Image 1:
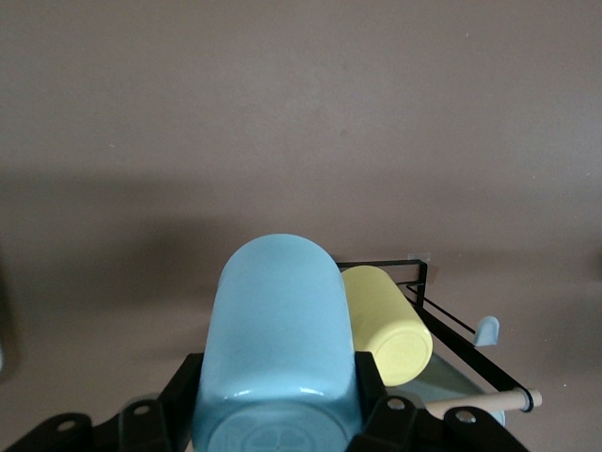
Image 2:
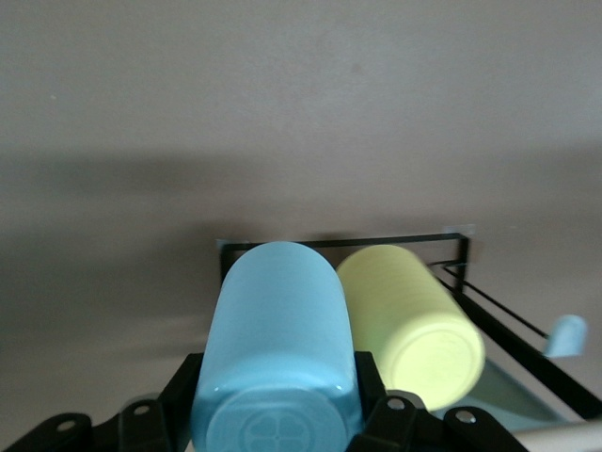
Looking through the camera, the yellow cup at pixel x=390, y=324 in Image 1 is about 28.0 centimeters away.
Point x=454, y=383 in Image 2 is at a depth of 20.8 centimeters.
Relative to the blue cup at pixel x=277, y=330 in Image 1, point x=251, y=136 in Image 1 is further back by 24.1 centimeters.
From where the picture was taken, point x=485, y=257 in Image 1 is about 47.5 centimeters away.
